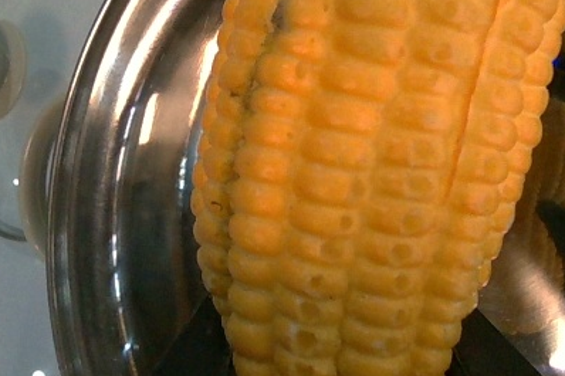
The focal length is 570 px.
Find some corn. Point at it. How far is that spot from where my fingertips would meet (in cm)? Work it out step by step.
Where the fingertips would meet: pixel (324, 265), depth: about 10.0 cm
Corn: pixel (395, 12), depth: about 6.3 cm
Forward = object depth - fingertip depth = 6.3 - 10.0 = -3.7 cm
Right of the fingertips: about 0.5 cm
Down from the fingertips: about -3.7 cm
Distance = sqrt(forward^2 + right^2 + down^2) = sqrt((-3.7)^2 + 0.5^2 + (-3.7)^2) = 5.3 cm
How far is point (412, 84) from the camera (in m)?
0.064
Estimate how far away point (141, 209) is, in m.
0.198
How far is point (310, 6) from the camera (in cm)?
6.5
